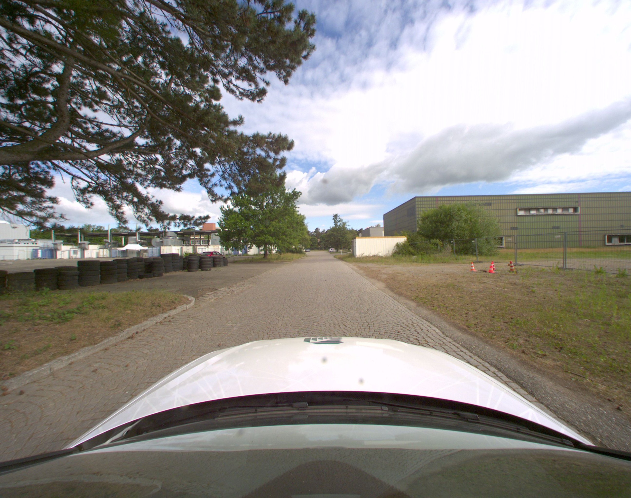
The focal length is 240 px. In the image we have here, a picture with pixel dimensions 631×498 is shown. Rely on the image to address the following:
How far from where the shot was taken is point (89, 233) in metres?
8.46

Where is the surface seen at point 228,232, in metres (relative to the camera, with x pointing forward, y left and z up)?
(28.46, 11.03, 1.78)

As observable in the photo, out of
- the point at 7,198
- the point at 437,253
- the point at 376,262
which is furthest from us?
the point at 437,253

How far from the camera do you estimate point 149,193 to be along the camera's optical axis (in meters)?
9.90

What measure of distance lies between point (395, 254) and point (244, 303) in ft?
74.7

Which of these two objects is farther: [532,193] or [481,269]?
[532,193]

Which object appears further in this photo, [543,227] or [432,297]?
[543,227]

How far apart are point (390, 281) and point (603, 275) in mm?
8444

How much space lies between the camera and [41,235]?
24.1ft

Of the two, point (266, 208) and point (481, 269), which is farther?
point (266, 208)

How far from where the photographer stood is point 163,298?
21.7 ft

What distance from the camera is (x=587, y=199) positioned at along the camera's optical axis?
138 ft

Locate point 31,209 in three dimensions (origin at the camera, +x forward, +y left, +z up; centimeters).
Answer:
(682, 835, 109)

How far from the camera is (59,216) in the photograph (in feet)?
25.0

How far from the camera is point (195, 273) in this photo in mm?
15554

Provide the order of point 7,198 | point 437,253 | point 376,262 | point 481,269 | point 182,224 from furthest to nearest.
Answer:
point 437,253 → point 376,262 → point 481,269 → point 182,224 → point 7,198

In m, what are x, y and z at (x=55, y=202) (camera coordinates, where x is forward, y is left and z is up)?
(7.45, 8.35, 1.41)

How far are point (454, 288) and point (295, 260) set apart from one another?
83.8 feet

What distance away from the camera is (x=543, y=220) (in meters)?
42.1

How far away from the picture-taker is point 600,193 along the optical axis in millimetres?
42002

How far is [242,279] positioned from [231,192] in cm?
457

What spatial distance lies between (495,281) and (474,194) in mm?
40220

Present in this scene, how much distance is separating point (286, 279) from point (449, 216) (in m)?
23.7
